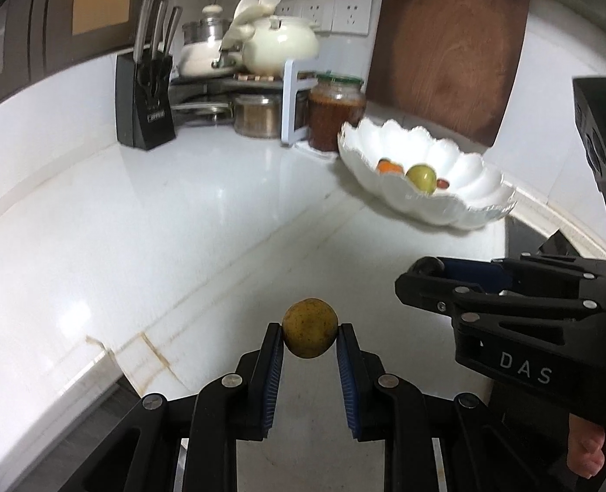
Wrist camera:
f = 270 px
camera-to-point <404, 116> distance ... 47.1 cm
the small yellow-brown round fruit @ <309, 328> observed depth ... 10.7 cm
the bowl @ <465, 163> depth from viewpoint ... 41.0 cm
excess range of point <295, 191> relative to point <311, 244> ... 8.0 cm
